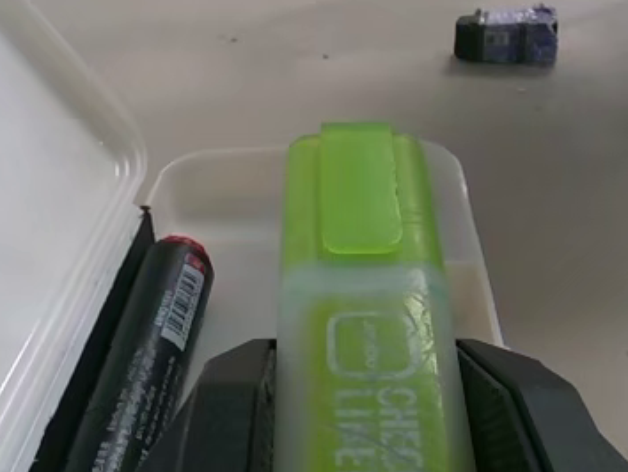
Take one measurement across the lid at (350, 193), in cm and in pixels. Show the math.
Actual span ≈ 2.3 cm
Endpoints: (286, 195), (430, 192)
Span in the image = √((430 − 286)² + (195 − 192)²) = 144 px
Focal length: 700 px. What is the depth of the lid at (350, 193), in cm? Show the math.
Depth = focal length × actual span / span in the image = 700 × 2.3 / 144 = 11.2 cm
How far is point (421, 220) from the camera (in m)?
0.11
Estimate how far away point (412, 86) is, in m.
0.29
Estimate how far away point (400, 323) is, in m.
0.09
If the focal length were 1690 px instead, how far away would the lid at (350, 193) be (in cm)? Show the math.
Depth = focal length × actual span / span in the image = 1690 × 2.3 / 144 = 27.0 cm
